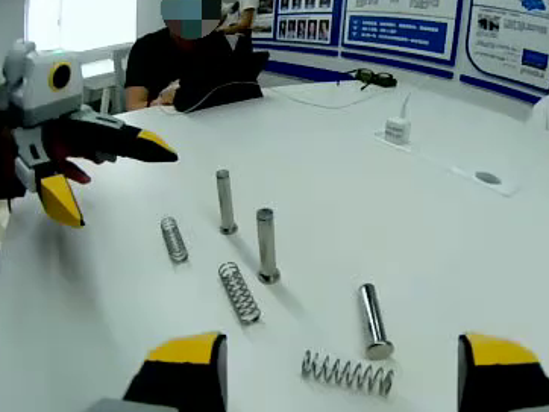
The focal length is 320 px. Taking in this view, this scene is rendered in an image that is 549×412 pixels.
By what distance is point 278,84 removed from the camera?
3.836 meters

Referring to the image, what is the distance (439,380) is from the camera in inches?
5.87

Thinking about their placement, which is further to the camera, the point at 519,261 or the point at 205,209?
the point at 205,209

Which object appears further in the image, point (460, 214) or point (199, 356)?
point (460, 214)

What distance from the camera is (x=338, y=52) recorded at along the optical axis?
9.140 feet

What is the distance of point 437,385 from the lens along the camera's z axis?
0.481 ft

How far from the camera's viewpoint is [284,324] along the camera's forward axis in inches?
7.86

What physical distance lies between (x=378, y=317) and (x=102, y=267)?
0.735 ft

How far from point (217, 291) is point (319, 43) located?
3288 mm

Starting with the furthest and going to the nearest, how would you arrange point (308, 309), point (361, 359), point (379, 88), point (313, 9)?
point (313, 9), point (379, 88), point (308, 309), point (361, 359)

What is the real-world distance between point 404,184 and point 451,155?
159mm

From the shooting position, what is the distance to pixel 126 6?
349.3 cm

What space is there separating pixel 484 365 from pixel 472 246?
0.220 meters

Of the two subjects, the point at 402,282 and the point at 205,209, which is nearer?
the point at 402,282

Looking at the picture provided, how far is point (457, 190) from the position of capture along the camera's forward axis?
13.82 inches

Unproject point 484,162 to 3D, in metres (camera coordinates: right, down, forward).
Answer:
(0.332, -0.068, 0.427)

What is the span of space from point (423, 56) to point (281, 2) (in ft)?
6.919

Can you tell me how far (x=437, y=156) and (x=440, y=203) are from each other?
6.24 inches

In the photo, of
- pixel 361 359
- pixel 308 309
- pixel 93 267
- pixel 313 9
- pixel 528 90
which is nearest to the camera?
pixel 361 359

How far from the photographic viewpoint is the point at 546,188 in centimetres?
34.9

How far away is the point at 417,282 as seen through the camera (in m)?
0.223

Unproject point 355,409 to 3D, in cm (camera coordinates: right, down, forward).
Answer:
(3.7, 11.1, 14.3)

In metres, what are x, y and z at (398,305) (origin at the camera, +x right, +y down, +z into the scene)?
(0.084, 0.072, 0.206)
